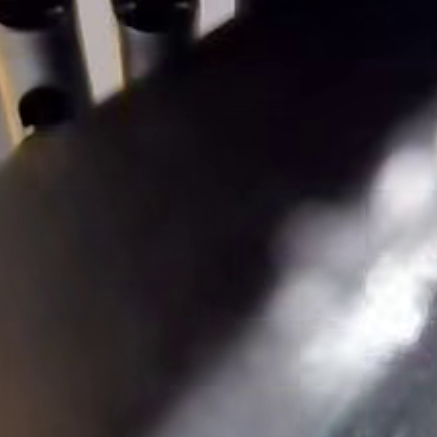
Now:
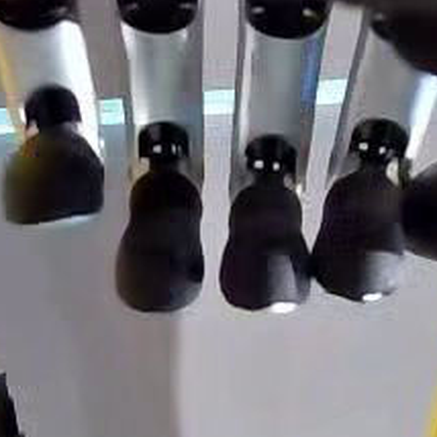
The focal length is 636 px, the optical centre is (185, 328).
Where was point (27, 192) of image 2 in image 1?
moved
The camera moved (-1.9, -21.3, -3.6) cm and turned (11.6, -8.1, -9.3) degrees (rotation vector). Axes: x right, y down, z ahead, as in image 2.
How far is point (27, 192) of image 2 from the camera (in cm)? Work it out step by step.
Match in image 1: it moved, so can't triangulate
Estimated depth ≈ 13.2 cm
